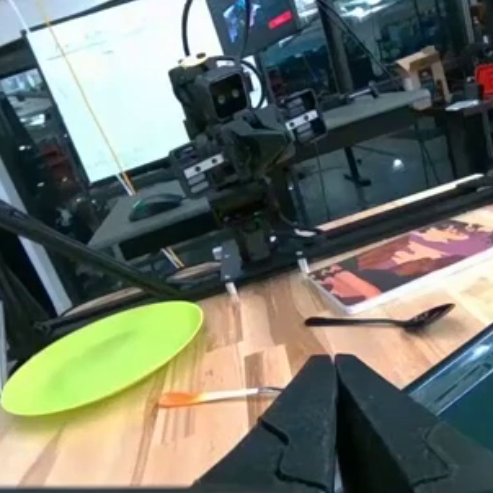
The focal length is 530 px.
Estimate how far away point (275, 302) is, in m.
0.679
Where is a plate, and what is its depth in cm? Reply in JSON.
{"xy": [119, 348], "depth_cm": 68.1}
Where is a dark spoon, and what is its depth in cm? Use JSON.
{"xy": [413, 325], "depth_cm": 50.5}
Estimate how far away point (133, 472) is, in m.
0.430
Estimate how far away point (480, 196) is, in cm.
77.8
